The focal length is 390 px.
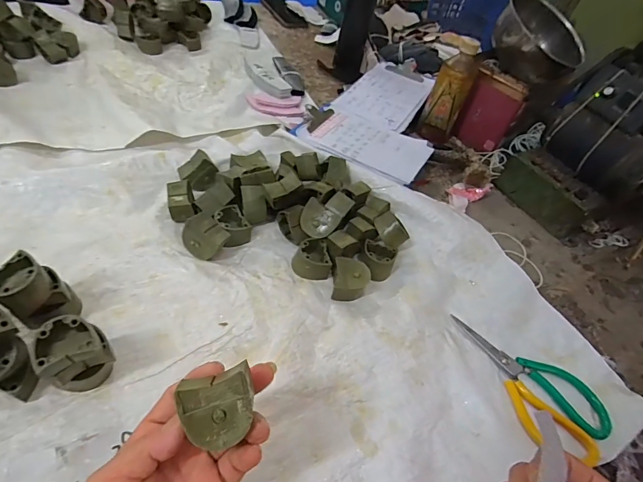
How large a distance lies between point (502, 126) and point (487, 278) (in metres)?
0.334

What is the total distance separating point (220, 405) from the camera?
24.2cm

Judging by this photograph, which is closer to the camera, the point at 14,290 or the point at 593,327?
the point at 14,290

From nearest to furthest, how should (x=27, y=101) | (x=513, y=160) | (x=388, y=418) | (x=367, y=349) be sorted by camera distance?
(x=388, y=418) → (x=367, y=349) → (x=27, y=101) → (x=513, y=160)

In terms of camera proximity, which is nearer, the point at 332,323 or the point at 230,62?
the point at 332,323

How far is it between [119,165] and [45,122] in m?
0.150

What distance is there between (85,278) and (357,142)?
0.449 metres

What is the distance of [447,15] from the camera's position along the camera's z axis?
7.757 ft

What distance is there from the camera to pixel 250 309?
1.433 ft

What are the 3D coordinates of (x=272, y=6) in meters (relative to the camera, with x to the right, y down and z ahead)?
(-0.129, -0.621, 1.038)

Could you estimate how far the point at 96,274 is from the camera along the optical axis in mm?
437

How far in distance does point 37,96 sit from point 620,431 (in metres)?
0.888

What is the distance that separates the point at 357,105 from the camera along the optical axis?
2.548 ft

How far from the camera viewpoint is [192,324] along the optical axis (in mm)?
424

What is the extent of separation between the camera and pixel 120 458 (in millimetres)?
227

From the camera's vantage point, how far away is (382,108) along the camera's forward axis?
763 millimetres

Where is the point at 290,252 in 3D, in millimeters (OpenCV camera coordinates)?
(-41, 15, 518)

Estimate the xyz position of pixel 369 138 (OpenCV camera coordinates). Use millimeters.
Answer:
(83, -179, 683)

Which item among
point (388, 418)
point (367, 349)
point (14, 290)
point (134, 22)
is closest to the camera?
point (14, 290)

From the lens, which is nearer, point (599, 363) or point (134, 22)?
point (599, 363)

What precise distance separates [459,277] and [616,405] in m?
0.219

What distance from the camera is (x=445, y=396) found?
1.385 ft

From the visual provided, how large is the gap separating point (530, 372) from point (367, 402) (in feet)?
0.655
